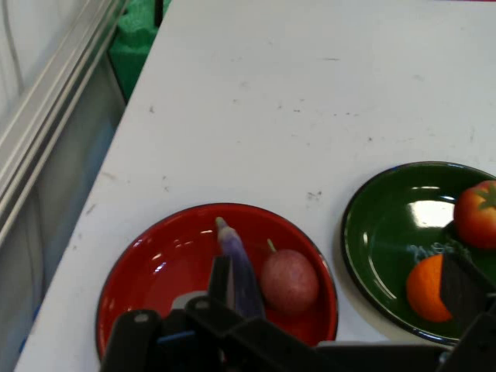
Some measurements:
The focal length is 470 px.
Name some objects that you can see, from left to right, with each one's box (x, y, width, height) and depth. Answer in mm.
1. red plate: [96, 204, 241, 152], 543 mm
2. green cloth: [109, 0, 48, 101], 918 mm
3. purple eggplant: [215, 217, 50, 101], 472 mm
4. round pink fruit: [260, 250, 59, 65], 463 mm
5. green plate: [341, 162, 155, 183], 558 mm
6. orange fruit: [406, 254, 46, 68], 465 mm
7. red tomato: [453, 181, 43, 69], 499 mm

